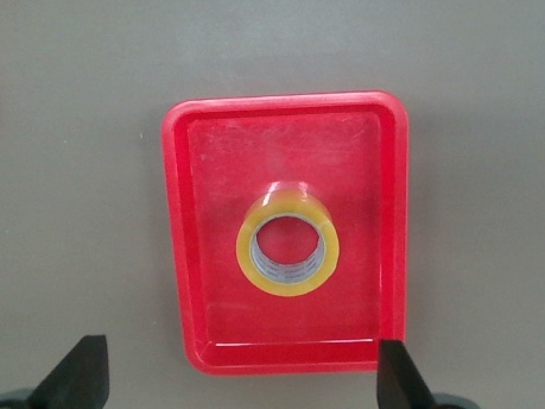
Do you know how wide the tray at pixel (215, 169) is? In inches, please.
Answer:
Best guess: 10.4 inches.
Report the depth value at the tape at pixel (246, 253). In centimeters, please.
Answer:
Maybe 50.0 centimeters.
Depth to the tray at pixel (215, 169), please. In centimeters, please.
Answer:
The tray at pixel (215, 169) sits about 53.2 centimeters away.
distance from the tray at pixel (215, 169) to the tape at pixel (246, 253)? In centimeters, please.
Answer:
It comes to 10.5 centimeters.
